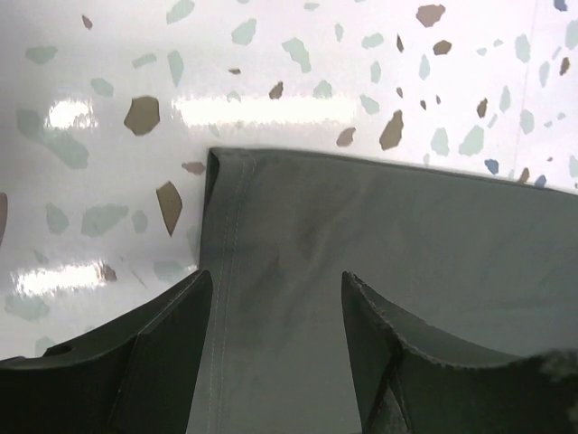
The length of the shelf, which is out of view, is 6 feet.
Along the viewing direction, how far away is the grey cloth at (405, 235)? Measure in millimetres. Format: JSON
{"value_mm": 236}
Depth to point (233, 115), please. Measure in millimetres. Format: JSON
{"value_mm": 178}
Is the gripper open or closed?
The gripper is open.
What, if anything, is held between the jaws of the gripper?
Nothing appears to be held between the jaws.
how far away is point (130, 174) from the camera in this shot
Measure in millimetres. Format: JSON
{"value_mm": 167}
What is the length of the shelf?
6 feet.
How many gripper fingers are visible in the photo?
Two fingers.
